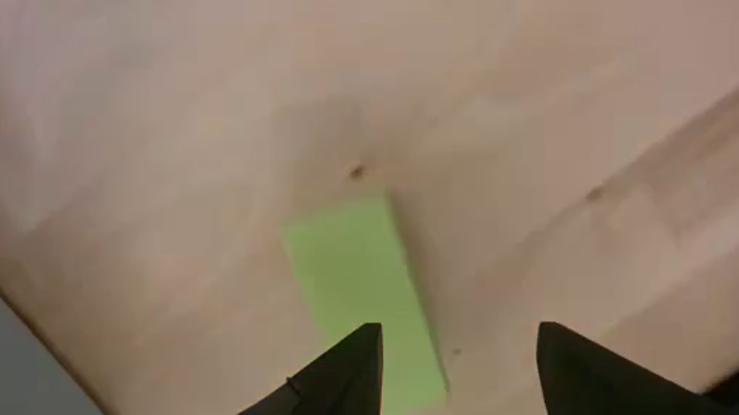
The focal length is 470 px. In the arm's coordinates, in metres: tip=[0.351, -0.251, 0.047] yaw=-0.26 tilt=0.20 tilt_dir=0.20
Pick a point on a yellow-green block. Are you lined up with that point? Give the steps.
Yellow-green block: at (363, 301)
Spot straight below the gripper: (423, 297)
Gap right in the image ≈ -0.018 m
Gap up in the image ≈ -0.001 m
Image right, in the arm's axes = (cos(yaw), sin(yaw)) = (cos(-0.26), sin(-0.26)) = (0.966, -0.257)
Image up, in the arm's axes = (-sin(yaw), cos(yaw)) = (0.257, 0.966)
Move = gap right × image right + gap up × image up = -0.018 × (0.966, -0.257) + (-0.001) × (0.257, 0.966) = (-0.018, 0.004) m
New position = tip + move = (0.351, -0.251) + (-0.018, 0.004) = (0.333, -0.247) m
Length of the move = √((-0.018)² + 0.004²) = 0.018 m
Lined up (within 0.02 m)? 0.018 < 0.02, so yes
